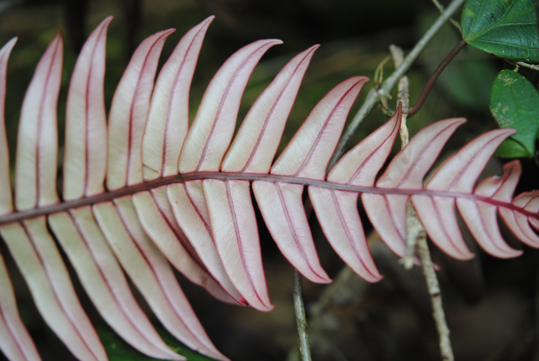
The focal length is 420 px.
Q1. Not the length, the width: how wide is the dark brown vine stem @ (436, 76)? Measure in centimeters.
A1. 0.4

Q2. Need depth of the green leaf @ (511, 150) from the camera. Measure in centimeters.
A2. 24.8

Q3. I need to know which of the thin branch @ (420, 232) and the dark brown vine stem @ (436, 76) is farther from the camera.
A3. dark brown vine stem

